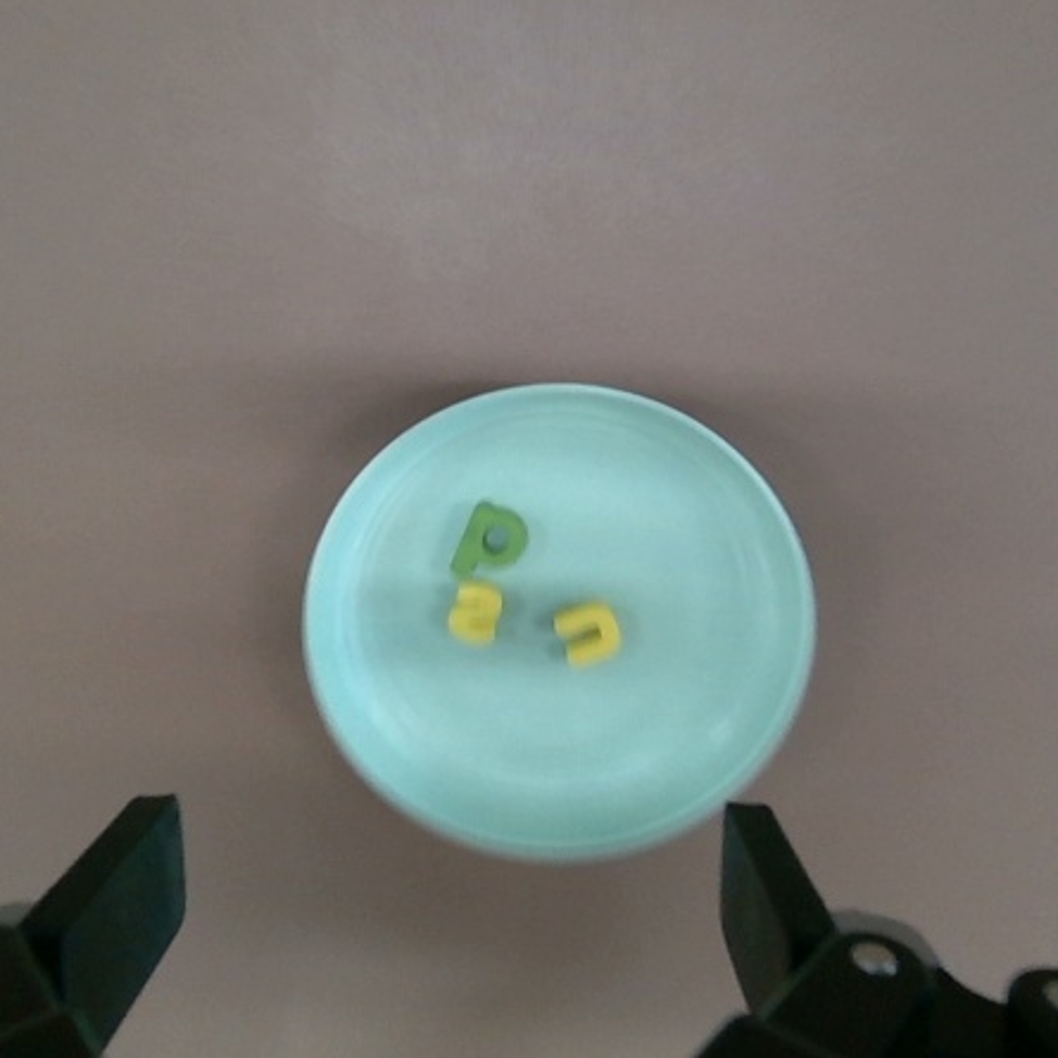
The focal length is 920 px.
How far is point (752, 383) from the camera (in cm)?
35.5
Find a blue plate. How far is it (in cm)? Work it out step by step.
Position in the image: (529, 754)
Endpoints: (305, 622), (814, 622)
Span in the image = 814 − 305 = 509 px
Real span ≈ 19.7 cm
Distance = focal length × real span ÷ span in the image = 920 × 19.7 ÷ 509 = 35.6 cm
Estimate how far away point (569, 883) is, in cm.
41.1
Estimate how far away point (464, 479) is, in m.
0.36
